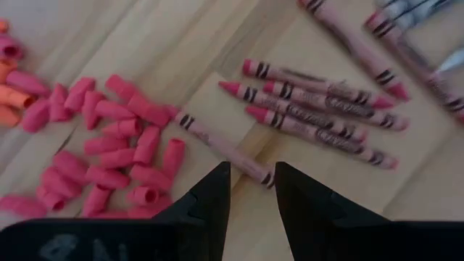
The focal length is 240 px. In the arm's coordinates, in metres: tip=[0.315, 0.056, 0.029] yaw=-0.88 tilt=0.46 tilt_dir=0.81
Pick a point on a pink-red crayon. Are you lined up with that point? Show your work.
Pink-red crayon: at (268, 117)
Where the gripper would land: (253, 169)
Error right in the image ≈ 0.009 m
Error up in the image ≈ 0.031 m
Image right, in the arm's axes = (cos(yaw), sin(yaw)) = (cos(-0.88), sin(-0.88)) = (0.637, -0.771)
Image up, in the arm's axes = (-sin(yaw), cos(yaw)) = (0.771, 0.637)
Move = error right × image right + error up × image up = 0.009 × (0.637, -0.771) + 0.031 × (0.771, 0.637) = (0.030, 0.013) m
New position = tip + move = (0.315, 0.056) + (0.030, 0.013) = (0.345, 0.069) m
Length of the move = √(0.030² + 0.013²) = 0.033 m
Lined up (within 0.02 m)? 0.033 ≥ 0.02, so no
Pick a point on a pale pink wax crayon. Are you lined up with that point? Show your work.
Pale pink wax crayon: at (214, 141)
Where the gripper would land: (253, 169)
Error right in the image ≈ -0.023 m
Error up in the image ≈ 0.018 m
Image right, in the arm's axes = (cos(yaw), sin(yaw)) = (cos(-0.88), sin(-0.88)) = (0.637, -0.771)
Image up, in the arm's axes = (-sin(yaw), cos(yaw)) = (0.771, 0.637)
Move = error right × image right + error up × image up = -0.023 × (0.637, -0.771) + 0.018 × (0.771, 0.637) = (-0.001, 0.029) m
New position = tip + move = (0.315, 0.056) + (-0.001, 0.029) = (0.314, 0.085) m
Length of the move = √((-0.001)² + 0.029²) = 0.029 m
Lined up (within 0.02 m)? 0.029 ≥ 0.02, so no
